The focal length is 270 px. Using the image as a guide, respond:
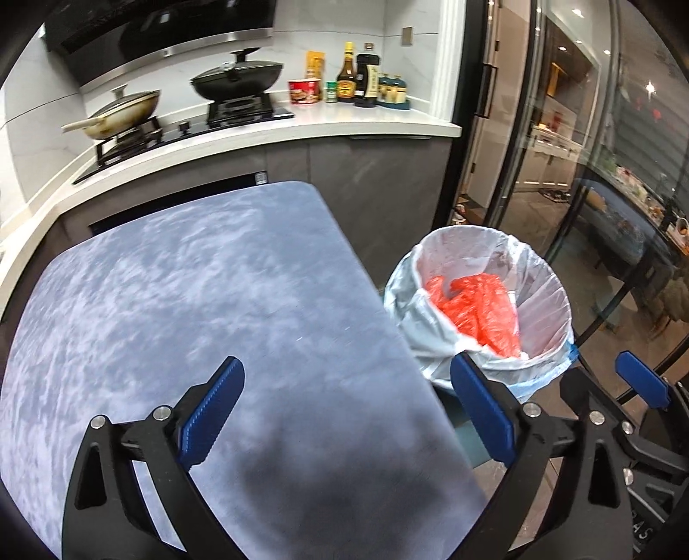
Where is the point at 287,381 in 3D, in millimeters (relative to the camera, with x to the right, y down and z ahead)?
(-48, 85, 206)

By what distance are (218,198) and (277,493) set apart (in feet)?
1.491

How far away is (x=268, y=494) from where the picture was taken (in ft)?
0.455

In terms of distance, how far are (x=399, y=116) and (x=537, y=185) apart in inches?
104.89

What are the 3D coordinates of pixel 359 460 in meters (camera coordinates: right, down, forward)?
(0.010, 0.132, 0.162)

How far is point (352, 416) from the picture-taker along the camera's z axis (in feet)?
0.617

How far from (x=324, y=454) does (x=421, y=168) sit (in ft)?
2.899

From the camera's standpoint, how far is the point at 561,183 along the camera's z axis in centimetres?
246.3

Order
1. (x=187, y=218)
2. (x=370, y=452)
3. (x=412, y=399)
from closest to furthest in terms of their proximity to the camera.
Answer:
(x=370, y=452), (x=412, y=399), (x=187, y=218)

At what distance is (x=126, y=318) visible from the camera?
0.236m

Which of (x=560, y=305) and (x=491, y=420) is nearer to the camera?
(x=491, y=420)

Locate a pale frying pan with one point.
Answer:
(121,114)

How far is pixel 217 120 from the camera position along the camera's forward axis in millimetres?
651

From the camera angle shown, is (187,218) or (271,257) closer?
(271,257)

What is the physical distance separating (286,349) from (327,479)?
0.119 meters

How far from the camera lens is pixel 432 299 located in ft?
1.127

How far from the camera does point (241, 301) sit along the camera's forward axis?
265 millimetres

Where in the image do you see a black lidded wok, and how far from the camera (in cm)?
[237,80], 56.3 cm

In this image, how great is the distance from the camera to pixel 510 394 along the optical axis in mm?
73
